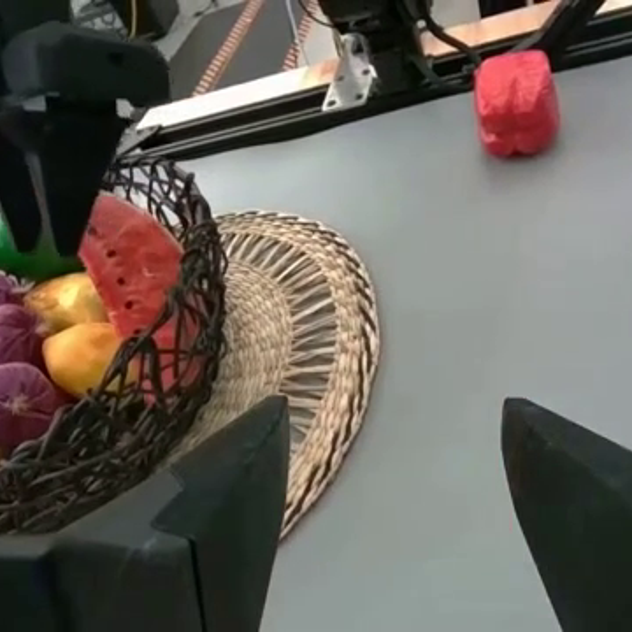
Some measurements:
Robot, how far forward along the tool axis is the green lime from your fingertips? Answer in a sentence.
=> I'd say 0.318 m.
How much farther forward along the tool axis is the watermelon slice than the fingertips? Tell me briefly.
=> 0.243 m ahead.
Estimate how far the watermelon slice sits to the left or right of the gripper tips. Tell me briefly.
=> Just about 0.141 m left.
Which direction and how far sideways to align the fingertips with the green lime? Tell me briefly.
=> From here, 0.244 m left.
